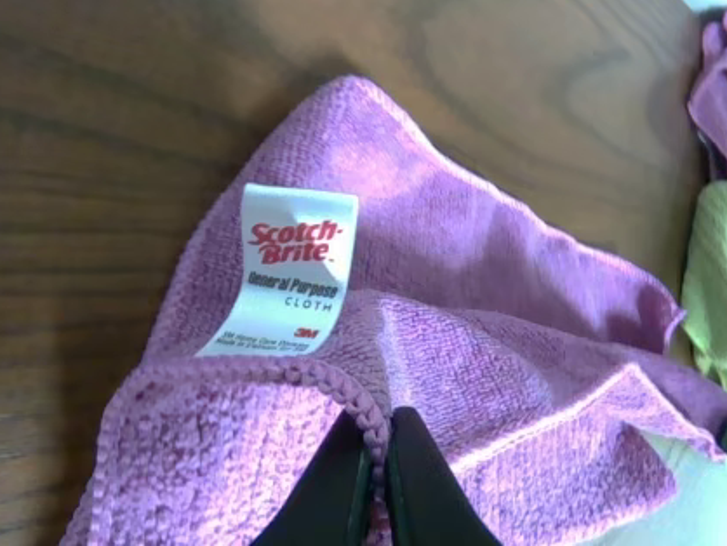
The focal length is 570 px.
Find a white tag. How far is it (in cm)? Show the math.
Pixel: (298, 221)
Edge pixels: (244, 266), (343, 295)
Span in the image = sqrt((343 - 244)^2 + (295 - 266)^2) = 103 px
Actual span ≈ 2.6 cm
Depth = focal length * actual span / span in the image = 570 * 2.6 / 103 = 14.4 cm
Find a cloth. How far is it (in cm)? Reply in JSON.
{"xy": [503, 331], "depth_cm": 20.9}
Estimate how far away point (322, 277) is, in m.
0.146
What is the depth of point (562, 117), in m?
0.276
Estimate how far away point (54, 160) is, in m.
0.113
